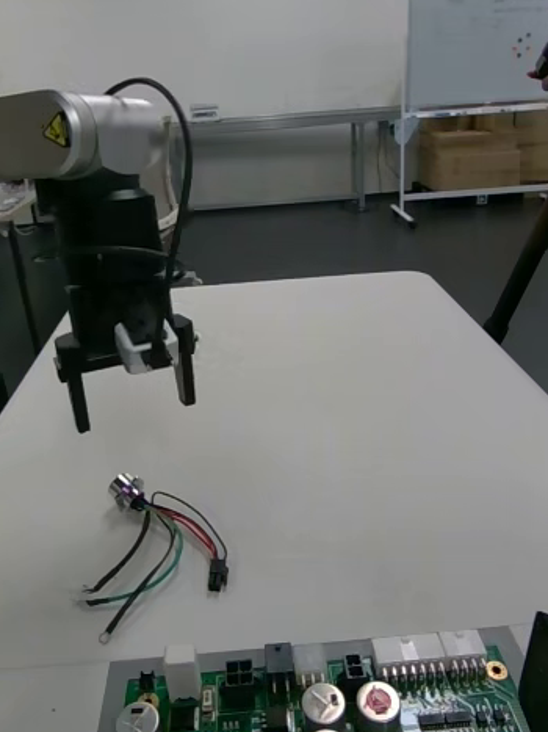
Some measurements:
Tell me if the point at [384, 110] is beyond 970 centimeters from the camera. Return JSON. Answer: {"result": false}
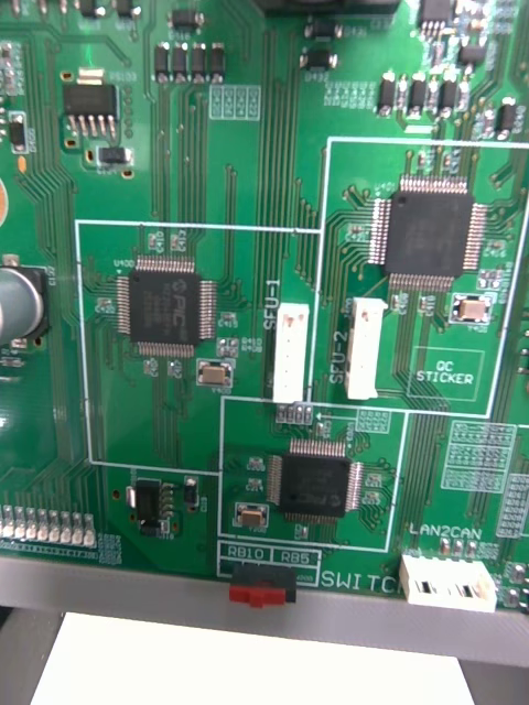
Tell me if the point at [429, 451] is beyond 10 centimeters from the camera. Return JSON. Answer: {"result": false}
